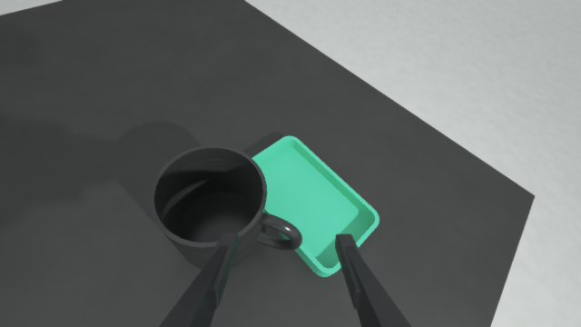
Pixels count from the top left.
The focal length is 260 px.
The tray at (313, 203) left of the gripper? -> no
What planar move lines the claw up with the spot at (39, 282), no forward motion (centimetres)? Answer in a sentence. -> Move the gripper 20.3 cm left and 7.2 cm down.
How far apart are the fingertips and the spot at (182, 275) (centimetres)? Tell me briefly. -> My estimate: 14.2 cm.
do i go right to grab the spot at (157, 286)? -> no
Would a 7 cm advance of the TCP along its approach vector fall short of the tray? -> yes
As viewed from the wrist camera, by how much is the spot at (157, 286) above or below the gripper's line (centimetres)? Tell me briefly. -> A correction of 8.3 cm down.
